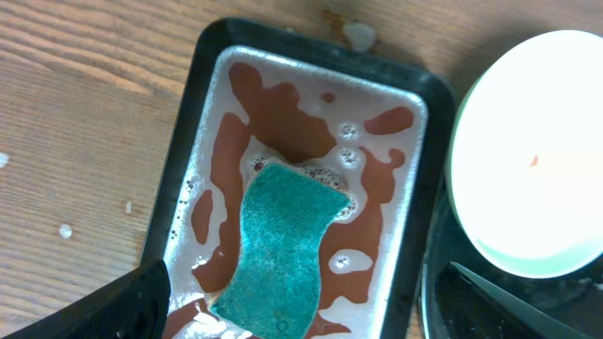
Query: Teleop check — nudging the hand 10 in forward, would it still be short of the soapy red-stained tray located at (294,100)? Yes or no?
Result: no
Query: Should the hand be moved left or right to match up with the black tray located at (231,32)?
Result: Left, judging by the image.
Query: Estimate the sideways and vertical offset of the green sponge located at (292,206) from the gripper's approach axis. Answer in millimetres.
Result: Aligning the claw with the green sponge located at (292,206) in gripper coordinates takes 8 mm to the left and 47 mm down.
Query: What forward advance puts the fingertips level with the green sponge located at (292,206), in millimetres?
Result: The green sponge located at (292,206) is 114 mm ahead.
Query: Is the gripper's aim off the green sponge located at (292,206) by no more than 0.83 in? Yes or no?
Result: no
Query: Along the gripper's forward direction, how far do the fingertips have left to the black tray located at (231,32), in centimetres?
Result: Close to 18.1 cm.
